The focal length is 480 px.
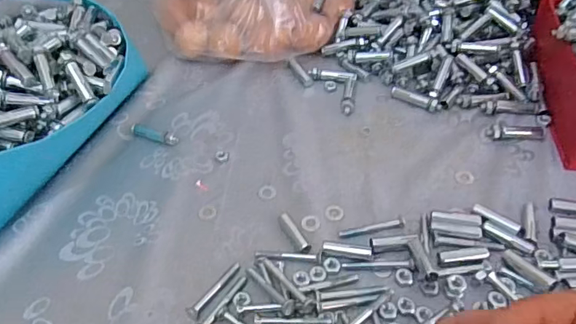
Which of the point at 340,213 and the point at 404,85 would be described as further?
the point at 404,85

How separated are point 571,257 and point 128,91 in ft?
1.50

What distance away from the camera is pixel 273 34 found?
53.2cm

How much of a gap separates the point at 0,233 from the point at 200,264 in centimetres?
18.8

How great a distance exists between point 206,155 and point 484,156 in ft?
0.89

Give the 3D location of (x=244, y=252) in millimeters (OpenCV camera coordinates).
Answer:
(-38, 76, 406)

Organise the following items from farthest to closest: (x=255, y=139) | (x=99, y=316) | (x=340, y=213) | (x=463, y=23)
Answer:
1. (x=463, y=23)
2. (x=255, y=139)
3. (x=340, y=213)
4. (x=99, y=316)

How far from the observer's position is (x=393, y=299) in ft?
1.22

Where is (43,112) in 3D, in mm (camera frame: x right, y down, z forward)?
(-214, -44, 405)

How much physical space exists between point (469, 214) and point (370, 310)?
0.413 ft

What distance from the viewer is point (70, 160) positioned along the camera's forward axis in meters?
0.47

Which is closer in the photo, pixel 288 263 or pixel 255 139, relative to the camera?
pixel 288 263

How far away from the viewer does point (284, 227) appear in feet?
1.36

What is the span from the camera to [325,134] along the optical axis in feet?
1.64

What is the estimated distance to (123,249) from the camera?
0.41 m

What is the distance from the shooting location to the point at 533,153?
47.0 cm

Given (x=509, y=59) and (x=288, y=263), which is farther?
(x=509, y=59)

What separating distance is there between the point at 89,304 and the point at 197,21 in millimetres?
343

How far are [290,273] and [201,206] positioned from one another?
0.11 metres

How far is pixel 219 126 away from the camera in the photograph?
510mm

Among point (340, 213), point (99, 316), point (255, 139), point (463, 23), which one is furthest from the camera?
point (463, 23)

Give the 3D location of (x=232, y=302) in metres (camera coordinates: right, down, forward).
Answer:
(-0.044, 0.107, 0.372)

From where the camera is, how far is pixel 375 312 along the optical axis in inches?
14.27
